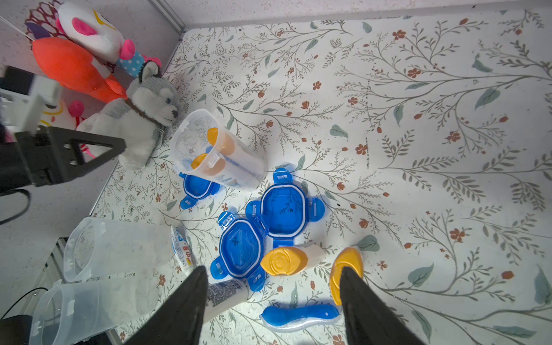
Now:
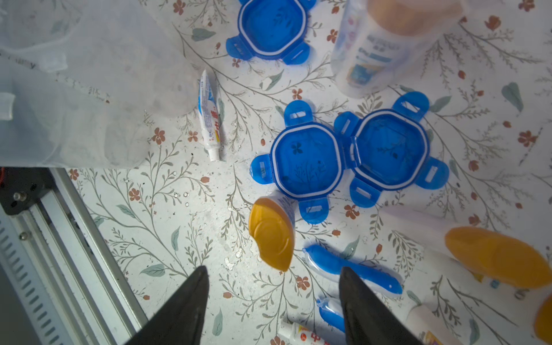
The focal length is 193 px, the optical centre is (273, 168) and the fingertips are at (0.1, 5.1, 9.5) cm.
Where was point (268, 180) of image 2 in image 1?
[225, 274]
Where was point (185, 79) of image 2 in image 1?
[168, 235]
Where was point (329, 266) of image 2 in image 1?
[279, 320]
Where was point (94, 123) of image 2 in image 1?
[129, 292]
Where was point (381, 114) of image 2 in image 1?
[269, 190]
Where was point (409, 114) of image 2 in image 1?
[284, 181]
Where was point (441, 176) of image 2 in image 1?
[320, 207]
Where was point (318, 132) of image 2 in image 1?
[240, 223]
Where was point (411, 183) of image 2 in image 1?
[306, 223]
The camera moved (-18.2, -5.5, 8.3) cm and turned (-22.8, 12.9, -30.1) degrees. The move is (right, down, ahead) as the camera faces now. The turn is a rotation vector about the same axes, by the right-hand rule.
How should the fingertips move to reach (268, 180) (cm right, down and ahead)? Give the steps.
Match in image 1: (225, 274)
Lens distortion: small
Corrected for the turn = (225, 274) rotated by (22.8, -12.9, 30.1) degrees = (155, 149)
Disparity in x = 155 - 268 = -113 px
Pixels from centre = 155 - 273 = -118 px
Depth = (focal length × move right - pixels from centre × move ahead) / disparity = (193 × (-18.2) - (-118) × 8.3) / (-113) = (-3512.6 - (-979.4)) / (-113) = -2533.2 / (-113) = 22.4 cm
Right of the camera ≈ -0.6 cm
Down from the camera ≈ 1.2 cm
Offset = (right, down, depth) - fingertips = (-0.6, 1.2, 22.4) - (0.1, 5.1, 9.5) = (-0.7, -3.9, 12.9) cm
Is that point where the fingertips would close? no
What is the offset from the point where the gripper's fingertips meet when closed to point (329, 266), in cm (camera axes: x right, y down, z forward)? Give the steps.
Match in image 1: (279, 320)
Lens distortion: small
Corrected for the turn = (279, 320) rotated by (22.8, -12.9, 30.1) degrees = (190, 204)
Disparity in x = 190 - 329 = -139 px
Pixels from centre = 190 - 273 = -83 px
Depth = (focal length × move right - pixels from centre × move ahead) / disparity = (193 × (-18.2) - (-83) × 8.3) / (-139) = (-3512.6 - (-688.9)) / (-139) = -2823.7 / (-139) = 20.3 cm
Right of the camera ≈ 5.9 cm
Down from the camera ≈ 9.6 cm
Offset = (right, down, depth) - fingertips = (5.9, 9.6, 20.3) - (0.1, 5.1, 9.5) = (5.8, 4.5, 10.8) cm
Is that point where the fingertips would close? no
